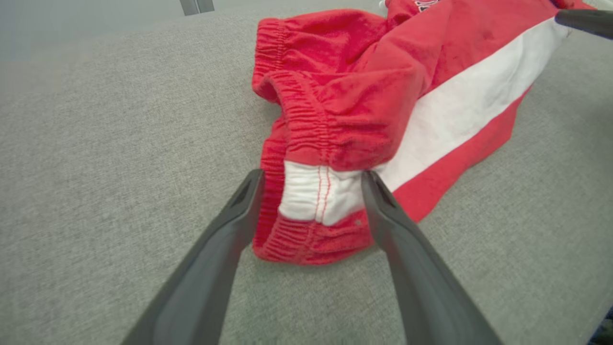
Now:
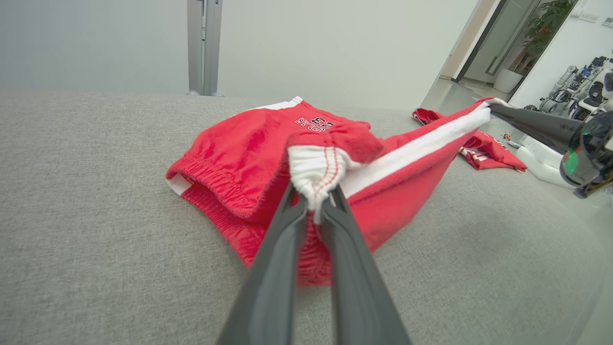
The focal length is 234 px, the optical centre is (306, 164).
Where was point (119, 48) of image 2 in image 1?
out of view
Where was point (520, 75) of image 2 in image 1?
out of view
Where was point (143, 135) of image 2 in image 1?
[153, 56]
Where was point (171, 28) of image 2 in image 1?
out of view
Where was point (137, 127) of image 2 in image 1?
[144, 50]
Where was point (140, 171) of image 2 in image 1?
[161, 88]
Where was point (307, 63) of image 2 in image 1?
out of view
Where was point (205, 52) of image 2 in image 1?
out of view
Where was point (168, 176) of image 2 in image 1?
moved
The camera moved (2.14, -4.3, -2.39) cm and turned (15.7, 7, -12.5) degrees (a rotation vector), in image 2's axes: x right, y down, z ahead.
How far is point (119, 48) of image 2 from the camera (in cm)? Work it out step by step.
In image 1: out of view, so can't triangulate
Depth: about 51.4 cm
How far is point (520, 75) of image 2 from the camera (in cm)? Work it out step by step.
In image 1: out of view, so can't triangulate
Depth: about 413.4 cm
